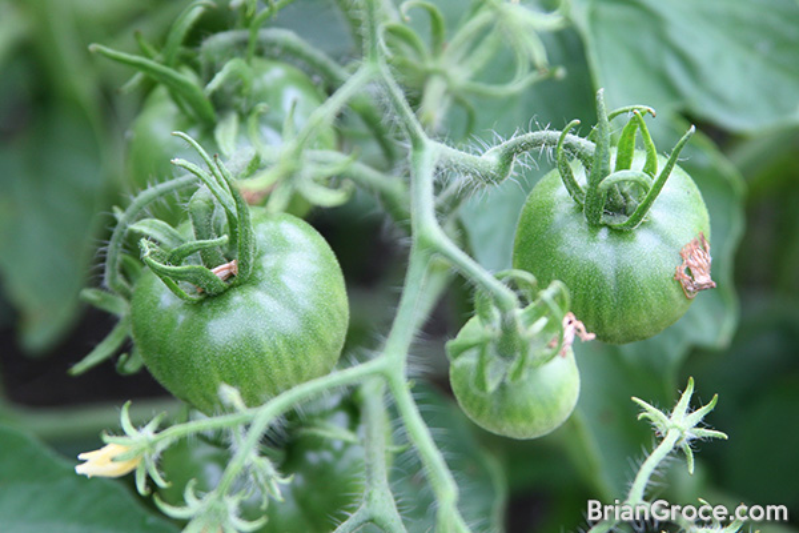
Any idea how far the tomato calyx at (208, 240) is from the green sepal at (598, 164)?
Around 8.6 cm
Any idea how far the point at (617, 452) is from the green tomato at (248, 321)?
Around 17.6 cm
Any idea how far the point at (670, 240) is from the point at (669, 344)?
Around 11.7 cm
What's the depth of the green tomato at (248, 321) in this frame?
Around 30.0 cm
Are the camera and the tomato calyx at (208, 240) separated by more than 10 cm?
Yep
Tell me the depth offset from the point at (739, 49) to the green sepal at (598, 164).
Around -14.7 cm
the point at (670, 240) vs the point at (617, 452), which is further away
The point at (617, 452)
